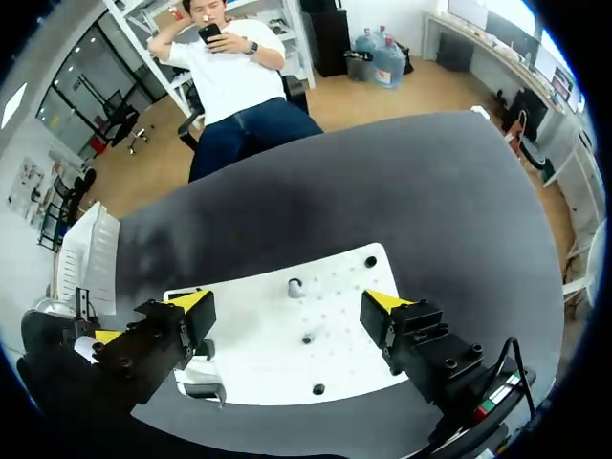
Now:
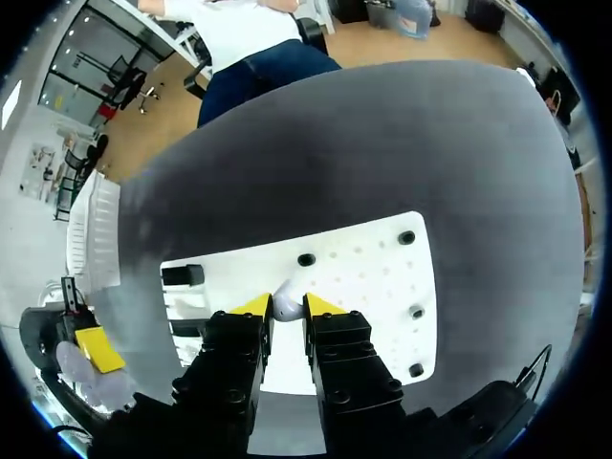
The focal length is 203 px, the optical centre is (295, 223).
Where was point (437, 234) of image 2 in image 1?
[396, 257]
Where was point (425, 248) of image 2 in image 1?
[386, 268]
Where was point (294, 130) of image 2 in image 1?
[281, 185]
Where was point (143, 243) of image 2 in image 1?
[144, 274]
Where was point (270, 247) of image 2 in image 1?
[264, 276]
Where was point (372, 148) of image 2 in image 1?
[342, 197]
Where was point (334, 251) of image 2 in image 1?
[314, 276]
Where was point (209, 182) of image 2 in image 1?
[211, 225]
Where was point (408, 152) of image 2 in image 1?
[370, 198]
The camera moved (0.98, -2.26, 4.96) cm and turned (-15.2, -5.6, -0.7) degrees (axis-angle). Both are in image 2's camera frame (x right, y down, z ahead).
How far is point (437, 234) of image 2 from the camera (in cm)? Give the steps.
Same point in image 1: (396, 257)
Lens distortion: too large to triangulate
Depth ≈ 14.0 cm
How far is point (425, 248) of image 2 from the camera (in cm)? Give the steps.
Same point in image 1: (386, 268)
Lens distortion: too large to triangulate
Depth ≈ 13.7 cm
